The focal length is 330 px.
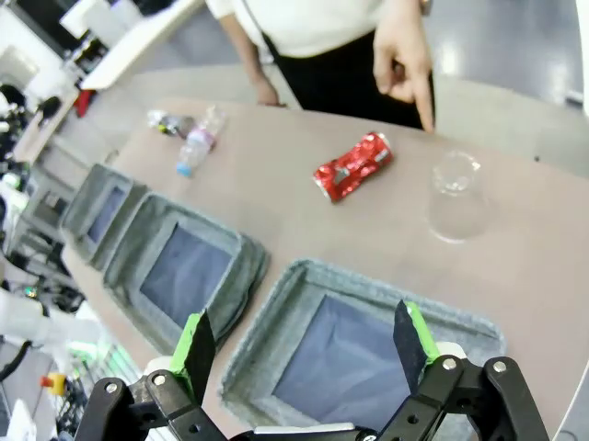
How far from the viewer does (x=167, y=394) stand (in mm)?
85

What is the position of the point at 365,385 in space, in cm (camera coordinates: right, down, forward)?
(9.2, 20.0, 39.2)

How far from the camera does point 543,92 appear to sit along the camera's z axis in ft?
4.31

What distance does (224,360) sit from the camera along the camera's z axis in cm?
51.4

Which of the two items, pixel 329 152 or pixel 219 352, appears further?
pixel 329 152

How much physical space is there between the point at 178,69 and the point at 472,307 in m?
3.81

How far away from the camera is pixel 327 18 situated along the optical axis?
54.2 centimetres

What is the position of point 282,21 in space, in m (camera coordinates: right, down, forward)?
(-0.021, -0.410, 0.582)

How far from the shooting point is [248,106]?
82.8cm

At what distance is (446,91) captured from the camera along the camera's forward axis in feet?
5.36

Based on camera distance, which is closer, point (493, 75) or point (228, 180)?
point (228, 180)

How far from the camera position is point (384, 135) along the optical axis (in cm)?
56.7

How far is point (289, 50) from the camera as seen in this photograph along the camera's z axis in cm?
65.2

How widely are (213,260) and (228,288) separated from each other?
0.389 feet

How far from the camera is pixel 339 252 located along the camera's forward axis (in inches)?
20.09

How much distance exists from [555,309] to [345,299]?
286mm

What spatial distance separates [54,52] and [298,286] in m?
5.54

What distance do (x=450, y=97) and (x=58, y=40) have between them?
5.18m

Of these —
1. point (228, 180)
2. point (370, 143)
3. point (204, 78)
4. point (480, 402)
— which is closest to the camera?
point (480, 402)

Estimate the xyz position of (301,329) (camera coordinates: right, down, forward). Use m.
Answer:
(0.011, 0.144, 0.471)

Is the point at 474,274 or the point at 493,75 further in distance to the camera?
the point at 493,75

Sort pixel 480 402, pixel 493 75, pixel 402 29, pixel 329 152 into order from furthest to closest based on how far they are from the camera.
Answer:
1. pixel 493 75
2. pixel 329 152
3. pixel 402 29
4. pixel 480 402

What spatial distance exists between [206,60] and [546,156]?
312.2cm
